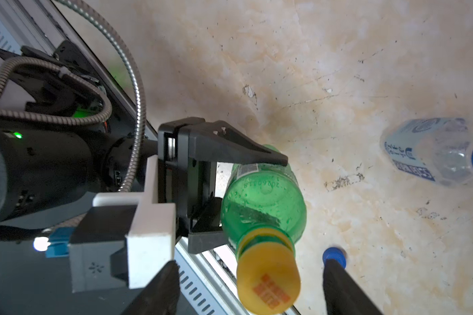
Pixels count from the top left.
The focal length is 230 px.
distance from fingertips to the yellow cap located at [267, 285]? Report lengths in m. The distance from the fingertips to the yellow cap located at [267, 285] is 0.008 metres.
